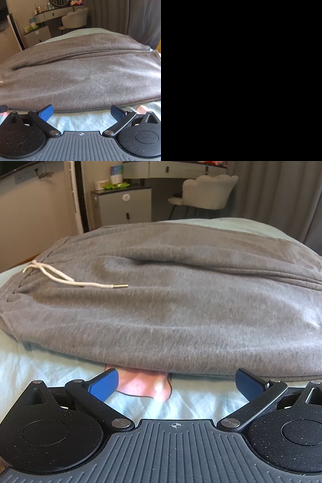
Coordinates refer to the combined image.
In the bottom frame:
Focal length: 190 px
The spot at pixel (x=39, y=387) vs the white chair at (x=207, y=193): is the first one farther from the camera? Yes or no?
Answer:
no
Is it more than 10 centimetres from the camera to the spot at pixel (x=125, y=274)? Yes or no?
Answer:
yes
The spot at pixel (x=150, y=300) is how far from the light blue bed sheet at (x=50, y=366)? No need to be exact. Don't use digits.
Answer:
seventeen centimetres
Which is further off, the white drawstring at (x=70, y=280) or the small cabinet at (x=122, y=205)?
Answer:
the small cabinet
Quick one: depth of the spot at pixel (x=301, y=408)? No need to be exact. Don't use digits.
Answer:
six centimetres
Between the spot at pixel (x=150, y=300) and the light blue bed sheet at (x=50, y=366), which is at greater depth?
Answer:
the spot at pixel (x=150, y=300)
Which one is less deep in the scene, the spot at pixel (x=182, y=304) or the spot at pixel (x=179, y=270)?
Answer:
the spot at pixel (x=182, y=304)
